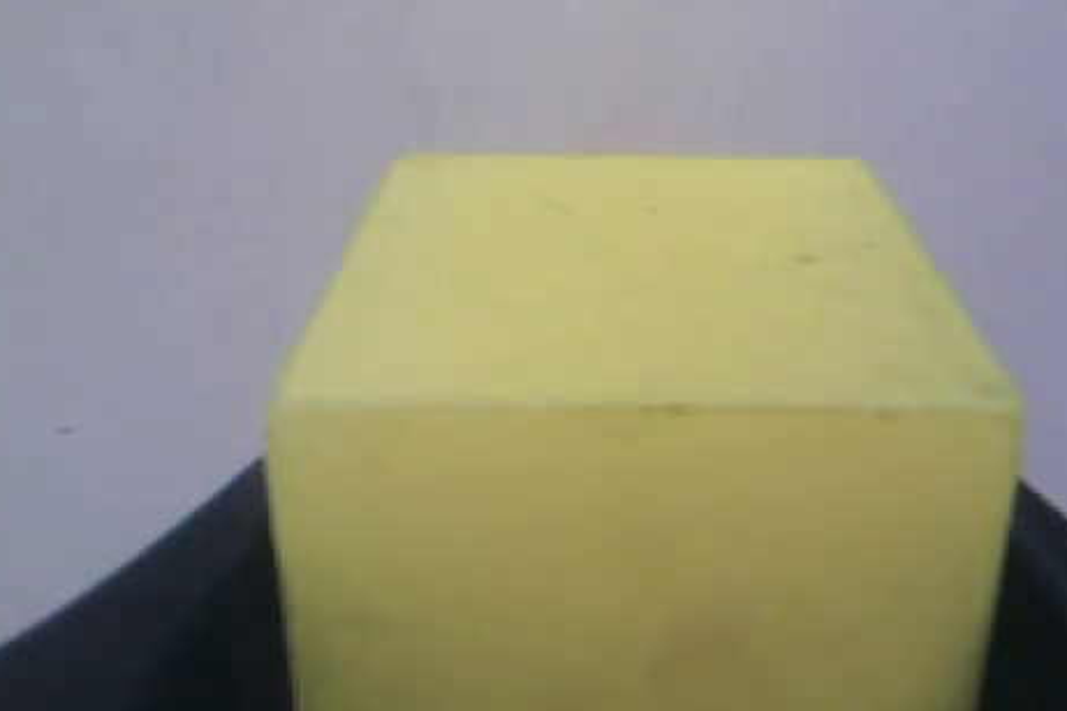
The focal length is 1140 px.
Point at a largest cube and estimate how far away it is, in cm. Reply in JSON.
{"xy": [646, 438], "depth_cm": 8.5}
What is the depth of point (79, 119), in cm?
17.1
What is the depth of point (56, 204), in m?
0.177
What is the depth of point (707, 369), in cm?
8.8
